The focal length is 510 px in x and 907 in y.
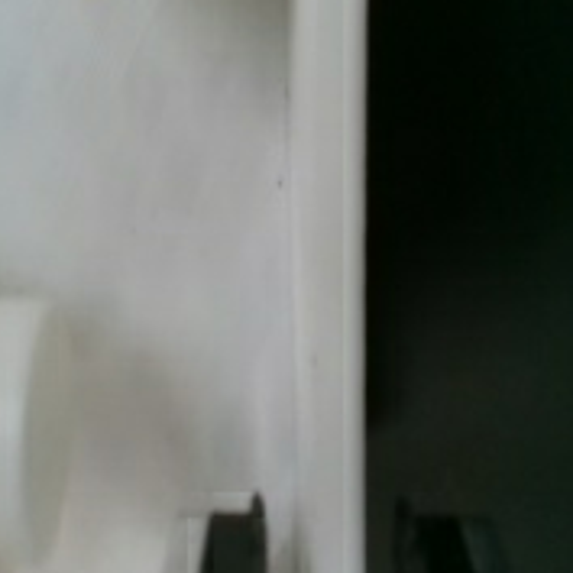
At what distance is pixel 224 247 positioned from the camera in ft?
0.281

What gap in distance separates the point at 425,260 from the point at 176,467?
0.049 metres

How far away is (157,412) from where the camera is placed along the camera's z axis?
0.293 ft

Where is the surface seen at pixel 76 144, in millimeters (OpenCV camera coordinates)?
(-33, -12, 80)

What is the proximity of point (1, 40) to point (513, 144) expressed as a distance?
8.2cm

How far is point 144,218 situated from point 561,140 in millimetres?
73

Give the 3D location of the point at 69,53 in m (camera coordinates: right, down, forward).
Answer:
(-0.033, -0.020, 0.078)

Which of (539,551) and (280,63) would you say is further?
(539,551)

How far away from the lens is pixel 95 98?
80 millimetres

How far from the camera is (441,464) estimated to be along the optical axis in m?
0.098

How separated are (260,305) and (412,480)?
0.036 metres

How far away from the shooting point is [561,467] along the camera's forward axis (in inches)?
3.99

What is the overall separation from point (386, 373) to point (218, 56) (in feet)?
0.144

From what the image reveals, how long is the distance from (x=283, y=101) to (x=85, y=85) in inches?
1.20

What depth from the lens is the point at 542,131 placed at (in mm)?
90

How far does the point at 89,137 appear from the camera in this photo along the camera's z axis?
81 millimetres

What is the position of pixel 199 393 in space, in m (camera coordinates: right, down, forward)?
(-0.015, 0.010, 0.089)

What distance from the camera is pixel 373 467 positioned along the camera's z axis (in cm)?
9.6

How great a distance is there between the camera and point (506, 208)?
0.300 ft

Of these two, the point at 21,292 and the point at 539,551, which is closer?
the point at 21,292
